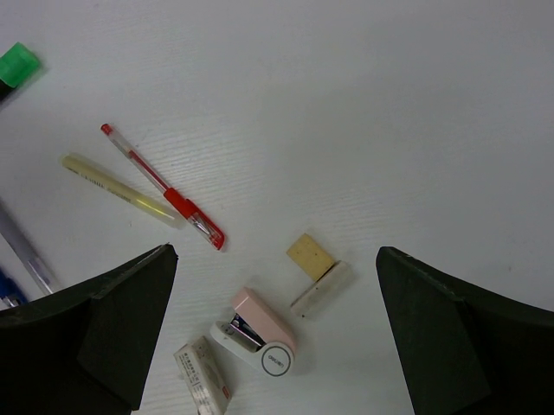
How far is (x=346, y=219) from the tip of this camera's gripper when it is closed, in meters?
0.134

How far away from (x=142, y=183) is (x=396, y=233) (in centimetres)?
21.1

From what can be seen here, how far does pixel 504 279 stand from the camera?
0.256 m

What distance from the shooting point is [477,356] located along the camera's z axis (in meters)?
0.075

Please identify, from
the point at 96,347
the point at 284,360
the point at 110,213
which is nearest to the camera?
the point at 96,347

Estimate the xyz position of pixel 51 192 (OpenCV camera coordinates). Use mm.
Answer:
(-193, -12, 293)

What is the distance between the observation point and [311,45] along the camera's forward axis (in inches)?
11.33

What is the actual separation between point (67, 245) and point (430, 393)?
29.2 centimetres

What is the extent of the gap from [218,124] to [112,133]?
0.092 m

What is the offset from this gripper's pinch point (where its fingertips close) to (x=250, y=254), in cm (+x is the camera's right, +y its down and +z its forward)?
(-1.9, 1.8, 12.4)

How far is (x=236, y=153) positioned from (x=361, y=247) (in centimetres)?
12.6

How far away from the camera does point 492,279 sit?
0.841 feet

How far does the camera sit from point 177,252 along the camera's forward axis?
278 millimetres

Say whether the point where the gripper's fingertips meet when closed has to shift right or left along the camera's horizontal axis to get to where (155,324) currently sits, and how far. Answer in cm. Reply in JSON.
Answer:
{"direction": "left", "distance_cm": 4.5}

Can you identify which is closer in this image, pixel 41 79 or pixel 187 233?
pixel 187 233

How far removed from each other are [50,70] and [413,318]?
1.161ft

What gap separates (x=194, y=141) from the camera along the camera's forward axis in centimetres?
28.7

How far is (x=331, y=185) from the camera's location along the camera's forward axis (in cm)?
27.4

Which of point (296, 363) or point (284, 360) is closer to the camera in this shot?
point (284, 360)

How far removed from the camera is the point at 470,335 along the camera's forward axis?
0.077m

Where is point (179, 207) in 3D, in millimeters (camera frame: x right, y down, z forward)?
(-76, 1, 275)

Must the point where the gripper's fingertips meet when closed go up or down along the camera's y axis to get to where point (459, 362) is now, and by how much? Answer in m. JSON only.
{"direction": "down", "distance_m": 0.017}

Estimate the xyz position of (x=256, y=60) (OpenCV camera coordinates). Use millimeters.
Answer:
(-15, -125, 290)

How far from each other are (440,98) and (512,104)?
0.185 feet

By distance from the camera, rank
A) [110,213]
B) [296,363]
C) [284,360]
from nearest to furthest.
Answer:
[284,360], [296,363], [110,213]

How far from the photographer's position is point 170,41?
0.299m
